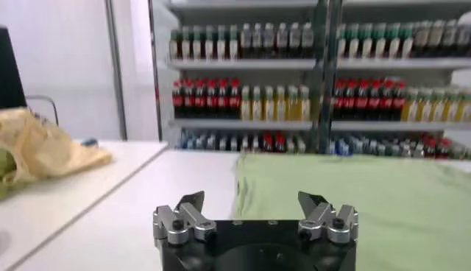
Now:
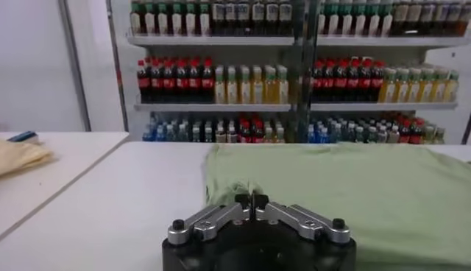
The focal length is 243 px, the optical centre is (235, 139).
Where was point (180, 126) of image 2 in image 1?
[208, 140]
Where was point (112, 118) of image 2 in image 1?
[147, 132]
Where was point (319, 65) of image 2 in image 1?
[340, 86]
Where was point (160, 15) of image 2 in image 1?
[195, 42]
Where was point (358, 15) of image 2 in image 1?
[377, 39]
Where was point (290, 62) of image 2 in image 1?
[312, 83]
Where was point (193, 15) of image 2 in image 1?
[223, 42]
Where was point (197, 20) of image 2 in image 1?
[227, 47]
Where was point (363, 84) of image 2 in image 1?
[384, 104]
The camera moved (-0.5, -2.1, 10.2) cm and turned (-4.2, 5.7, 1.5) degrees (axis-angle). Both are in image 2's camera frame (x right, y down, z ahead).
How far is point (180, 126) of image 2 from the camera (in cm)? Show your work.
Match in image 1: (208, 140)
Lens distortion: small
Corrected for the turn = (208, 140) rotated by (4.2, -5.7, -1.5) degrees = (183, 123)
Parallax in x = 183 - 180 = 3 px, too small to triangulate
Depth ≈ 142.9 cm
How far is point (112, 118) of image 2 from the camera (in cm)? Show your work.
Match in image 1: (147, 132)
Lens distortion: small
Corrected for the turn = (147, 132) rotated by (4.2, -5.7, -1.5) degrees = (118, 116)
Parallax in x = 118 - 112 = 6 px, too small to triangulate
Depth ≈ 207.1 cm
